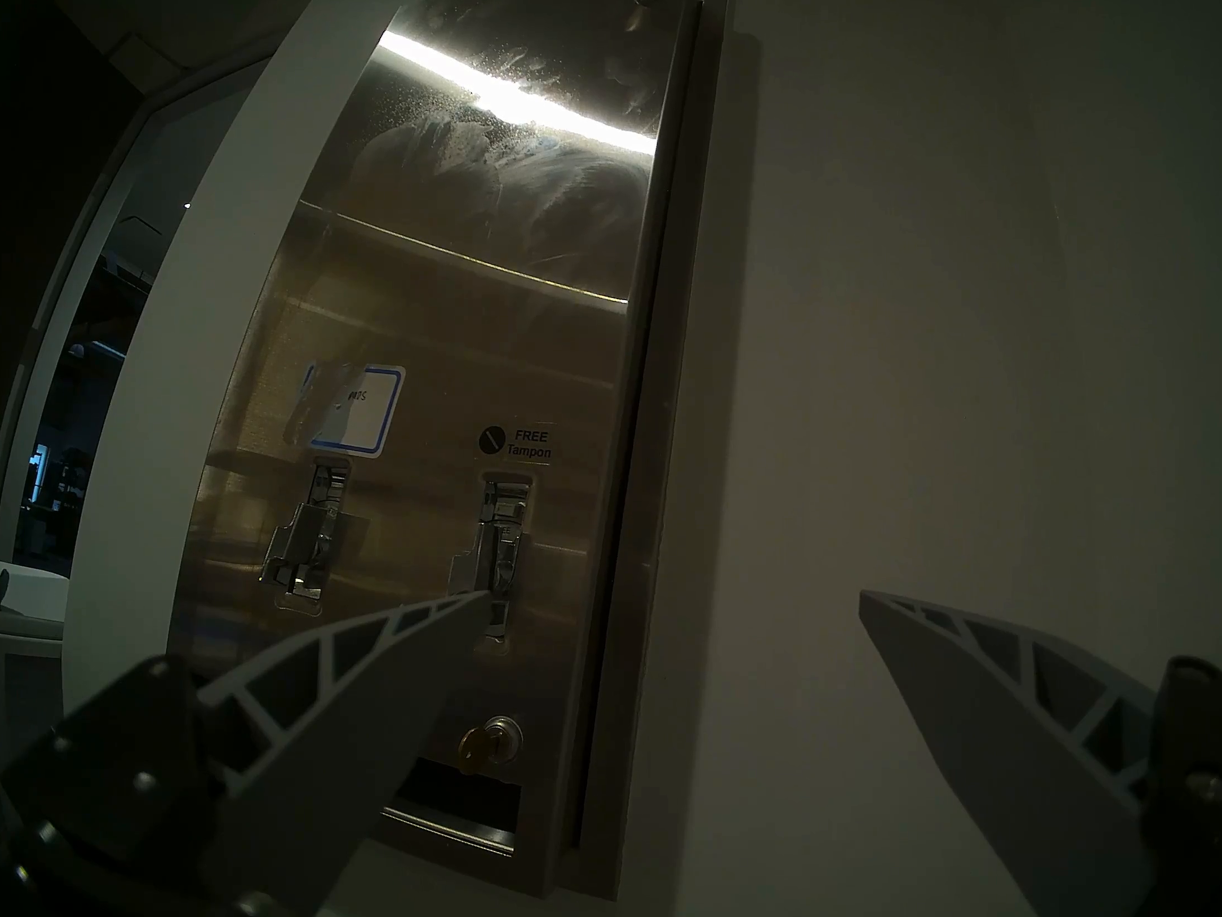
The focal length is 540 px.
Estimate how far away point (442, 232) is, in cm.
34.9
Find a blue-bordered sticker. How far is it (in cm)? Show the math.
Position in the image: (357, 421)
Edge pixels: (344, 452), (372, 364)
Size in the image = √((372 - 344)² + (452 - 364)²) = 92 px
True size ≈ 5.7 cm
Depth = focal length · true size / size in the image = 540 · 5.7 / 92 = 33.5 cm
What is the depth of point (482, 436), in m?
0.300
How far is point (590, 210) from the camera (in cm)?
33.0
